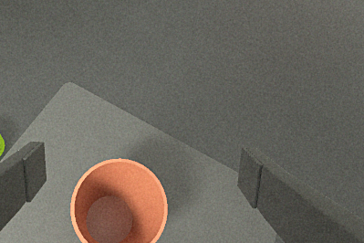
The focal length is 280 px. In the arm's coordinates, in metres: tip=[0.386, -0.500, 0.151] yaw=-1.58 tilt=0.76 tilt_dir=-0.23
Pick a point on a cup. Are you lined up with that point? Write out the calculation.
Cup: pixel (119, 209)
Where the gripper would land if it went straight down: (106, 218)
Gap right in the image ≈ 0.014 m
Gap up in the image ≈ 0.010 m
Image right, in the arm's axes = (cos(yaw), sin(yaw)) = (cos(-1.58), sin(-1.58)) = (-0.009, -1.000)
Image up, in the arm's axes = (-sin(yaw), cos(yaw)) = (1.000, -0.009)
Move = gap right × image right + gap up × image up = 0.014 × (-0.009, -1.000) + 0.010 × (1.000, -0.009) = (0.010, -0.014) m
Target = tip + move = (0.386, -0.500) + (0.010, -0.014) = (0.396, -0.514) m
Length of the move = √(0.010² + (-0.014)²) = 0.017 m
Lined up (within 0.02 m)? 0.017 < 0.02, so yes
